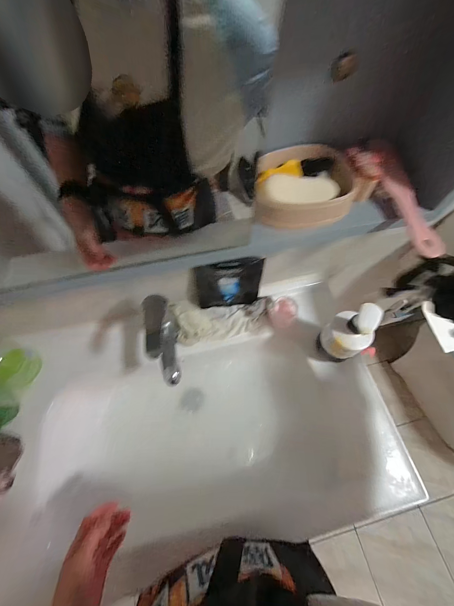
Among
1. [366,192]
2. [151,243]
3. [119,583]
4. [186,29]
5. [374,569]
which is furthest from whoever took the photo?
[374,569]

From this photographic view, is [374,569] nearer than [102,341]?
No

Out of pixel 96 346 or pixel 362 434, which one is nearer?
pixel 362 434

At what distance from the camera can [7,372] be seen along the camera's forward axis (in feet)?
1.542

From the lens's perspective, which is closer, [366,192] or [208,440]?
[366,192]

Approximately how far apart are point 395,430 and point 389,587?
36.98 inches

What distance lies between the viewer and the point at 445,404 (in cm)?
108.4

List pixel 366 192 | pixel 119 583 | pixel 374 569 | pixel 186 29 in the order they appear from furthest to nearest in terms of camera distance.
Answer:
pixel 374 569 > pixel 119 583 > pixel 186 29 > pixel 366 192

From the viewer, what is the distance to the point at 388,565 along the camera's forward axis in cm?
93.6

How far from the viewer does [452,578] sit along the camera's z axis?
927 mm

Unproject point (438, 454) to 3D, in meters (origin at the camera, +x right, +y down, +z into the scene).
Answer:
(0.958, 0.683, 1.119)

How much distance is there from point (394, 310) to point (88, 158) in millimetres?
1162

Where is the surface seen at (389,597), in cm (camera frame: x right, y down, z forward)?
(58.9, 106.3, 89.5)

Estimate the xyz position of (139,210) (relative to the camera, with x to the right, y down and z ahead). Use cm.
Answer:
(-21.0, -22.2, 59.5)

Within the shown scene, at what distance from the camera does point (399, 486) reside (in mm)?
441

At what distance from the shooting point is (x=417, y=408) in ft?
4.010

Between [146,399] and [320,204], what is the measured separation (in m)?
0.542

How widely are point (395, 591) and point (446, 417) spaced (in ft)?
2.215

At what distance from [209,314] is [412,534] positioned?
1225 millimetres

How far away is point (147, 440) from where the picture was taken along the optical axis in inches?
22.04

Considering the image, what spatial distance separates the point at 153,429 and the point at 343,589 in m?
1.060

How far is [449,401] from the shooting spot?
105.8 centimetres

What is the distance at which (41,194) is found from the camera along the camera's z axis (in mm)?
847
